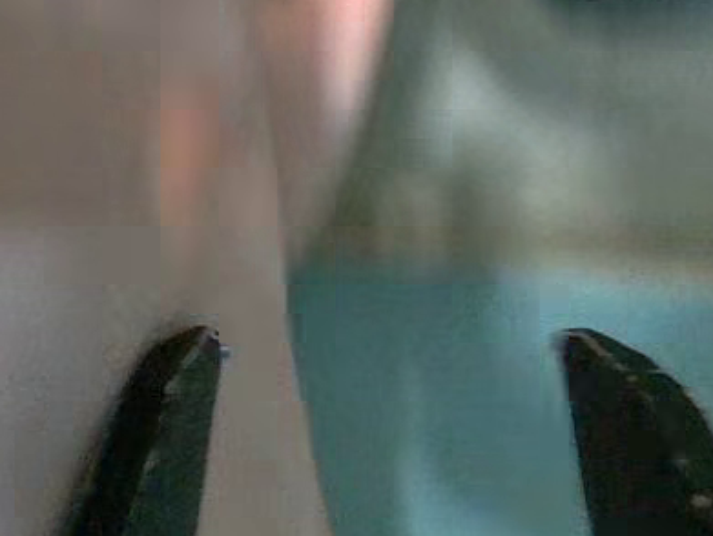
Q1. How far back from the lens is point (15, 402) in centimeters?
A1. Approximately 7.0 cm.

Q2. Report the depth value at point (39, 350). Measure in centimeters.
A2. Point (39, 350) sits about 7.4 cm away.

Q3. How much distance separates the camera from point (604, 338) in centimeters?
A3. About 10.8 cm.

